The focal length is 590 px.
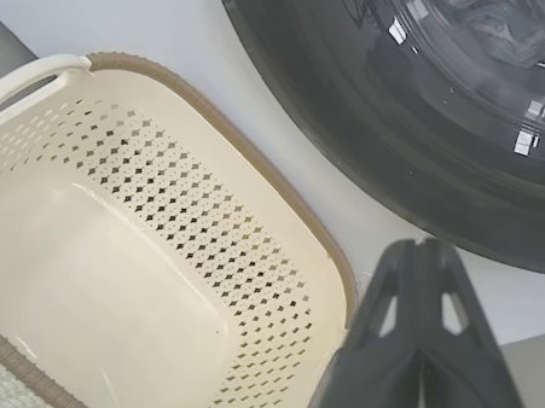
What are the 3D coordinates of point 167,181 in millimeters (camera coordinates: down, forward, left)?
(-19, 527, 82)

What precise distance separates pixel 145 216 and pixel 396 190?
9.64 inches

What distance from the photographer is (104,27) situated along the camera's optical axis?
47.9cm

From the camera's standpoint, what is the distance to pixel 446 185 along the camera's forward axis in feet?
1.239

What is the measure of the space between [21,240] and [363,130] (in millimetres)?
278

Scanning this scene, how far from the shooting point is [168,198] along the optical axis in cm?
53.9

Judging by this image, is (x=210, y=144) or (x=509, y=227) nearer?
(x=509, y=227)

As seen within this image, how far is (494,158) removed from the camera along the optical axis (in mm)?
372

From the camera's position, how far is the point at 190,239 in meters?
0.558

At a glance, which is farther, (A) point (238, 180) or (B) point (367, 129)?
(A) point (238, 180)

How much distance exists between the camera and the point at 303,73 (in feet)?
1.250

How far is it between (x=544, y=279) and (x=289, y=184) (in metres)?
0.223

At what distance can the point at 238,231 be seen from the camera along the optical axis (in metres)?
0.533

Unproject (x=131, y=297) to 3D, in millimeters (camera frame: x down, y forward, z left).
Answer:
(76, 540, 110)

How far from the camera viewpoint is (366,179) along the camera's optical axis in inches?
16.10

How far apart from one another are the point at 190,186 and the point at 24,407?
206 mm

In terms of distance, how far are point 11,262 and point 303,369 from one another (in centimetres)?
22.7

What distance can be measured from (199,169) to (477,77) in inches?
9.37

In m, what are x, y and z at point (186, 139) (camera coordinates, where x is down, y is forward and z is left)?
(-0.051, 0.495, 0.064)

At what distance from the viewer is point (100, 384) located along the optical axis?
19.69 inches
